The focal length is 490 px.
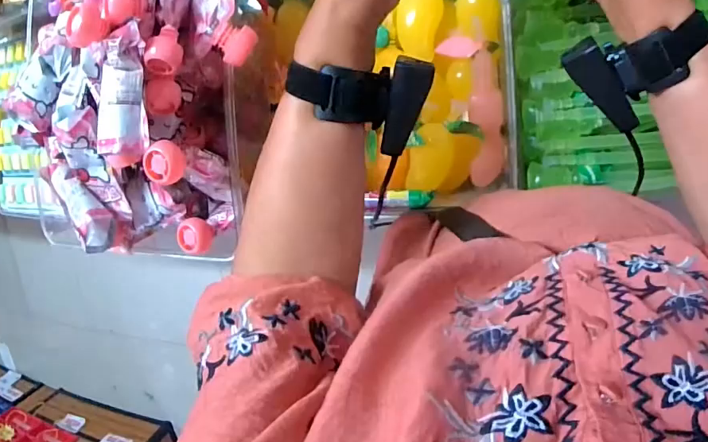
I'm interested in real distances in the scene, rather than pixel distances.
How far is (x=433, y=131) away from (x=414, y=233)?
0.126 m

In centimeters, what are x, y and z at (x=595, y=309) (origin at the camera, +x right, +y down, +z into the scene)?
(11.6, 4.8, 22.1)

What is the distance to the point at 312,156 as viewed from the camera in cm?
31.7

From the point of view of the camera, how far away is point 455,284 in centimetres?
30.2

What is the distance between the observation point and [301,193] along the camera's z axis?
320 millimetres

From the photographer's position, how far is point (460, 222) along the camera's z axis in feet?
1.360

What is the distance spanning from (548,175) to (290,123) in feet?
1.004

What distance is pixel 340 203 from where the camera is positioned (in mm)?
332

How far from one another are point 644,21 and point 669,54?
0.087 feet

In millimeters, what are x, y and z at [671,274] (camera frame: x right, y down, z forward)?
(175, 38, 235)

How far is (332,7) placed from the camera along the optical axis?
0.293m

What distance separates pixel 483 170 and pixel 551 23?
0.183m

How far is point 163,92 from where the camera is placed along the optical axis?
14.17 inches

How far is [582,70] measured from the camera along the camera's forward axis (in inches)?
11.62

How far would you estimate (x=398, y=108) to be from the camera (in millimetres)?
338

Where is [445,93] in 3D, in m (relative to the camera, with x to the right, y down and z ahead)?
(0.102, -0.143, 0.527)
